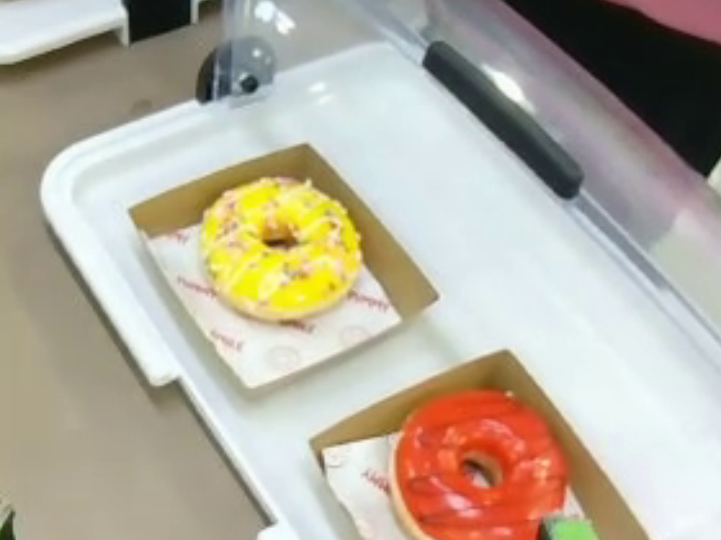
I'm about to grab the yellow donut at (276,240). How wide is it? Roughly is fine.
It measures about 3in.
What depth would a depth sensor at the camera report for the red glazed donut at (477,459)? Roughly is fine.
That's 18in.
